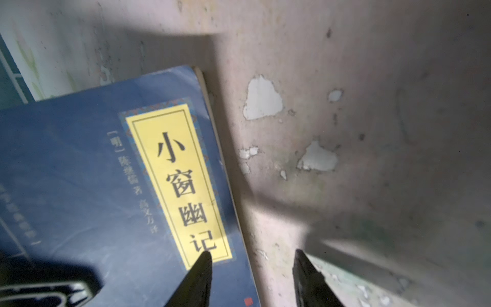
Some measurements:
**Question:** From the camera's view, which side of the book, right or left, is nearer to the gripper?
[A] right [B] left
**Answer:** A

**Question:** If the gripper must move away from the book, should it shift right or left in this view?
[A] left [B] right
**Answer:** B

